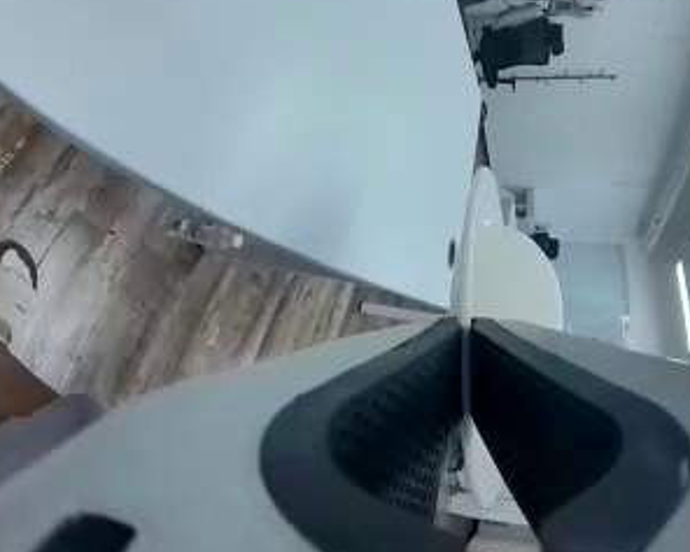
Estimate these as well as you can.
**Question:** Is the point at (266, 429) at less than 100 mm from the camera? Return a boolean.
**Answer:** True

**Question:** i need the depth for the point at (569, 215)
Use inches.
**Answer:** Depth: 183.4 in.

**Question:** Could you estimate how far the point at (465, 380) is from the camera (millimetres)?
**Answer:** Around 113 mm.

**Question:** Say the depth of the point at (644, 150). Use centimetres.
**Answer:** Looks like 305.8 cm.

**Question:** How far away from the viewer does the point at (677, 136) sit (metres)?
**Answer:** 2.674 m.

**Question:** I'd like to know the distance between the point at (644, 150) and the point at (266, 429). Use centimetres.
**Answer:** approx 485.4 cm

